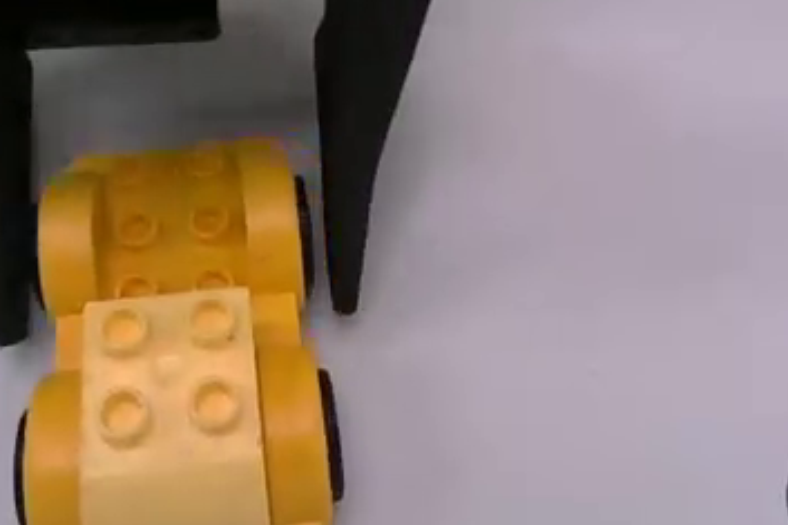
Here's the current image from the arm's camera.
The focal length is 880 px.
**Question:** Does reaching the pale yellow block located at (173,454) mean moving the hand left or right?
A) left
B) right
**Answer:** A

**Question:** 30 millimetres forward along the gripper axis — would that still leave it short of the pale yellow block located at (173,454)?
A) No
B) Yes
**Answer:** B

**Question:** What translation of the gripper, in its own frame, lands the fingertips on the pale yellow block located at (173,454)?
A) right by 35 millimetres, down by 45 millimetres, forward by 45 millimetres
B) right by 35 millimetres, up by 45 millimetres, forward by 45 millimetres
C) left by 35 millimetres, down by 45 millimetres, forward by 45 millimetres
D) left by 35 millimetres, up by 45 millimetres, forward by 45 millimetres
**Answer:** C

